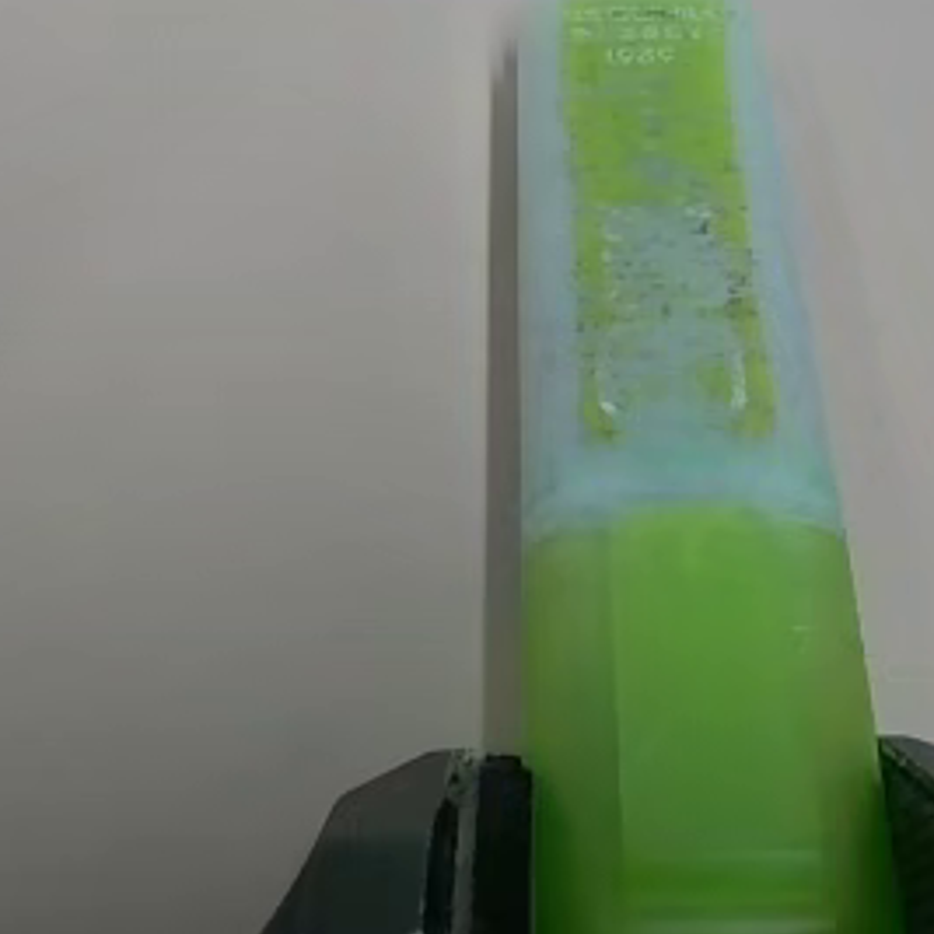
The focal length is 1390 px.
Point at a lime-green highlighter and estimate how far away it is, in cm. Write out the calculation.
Position in the image: (683, 603)
Edges: (516, 521), (837, 487)
Size in pixels = √((837 - 516)² + (521 - 487)²) = 323 px
Actual size ≈ 2.3 cm
Distance = focal length · actual size / size in pixels = 1390 · 2.3 / 323 = 9.9 cm
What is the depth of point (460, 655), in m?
0.114
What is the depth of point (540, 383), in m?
0.106
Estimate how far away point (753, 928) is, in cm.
8.2
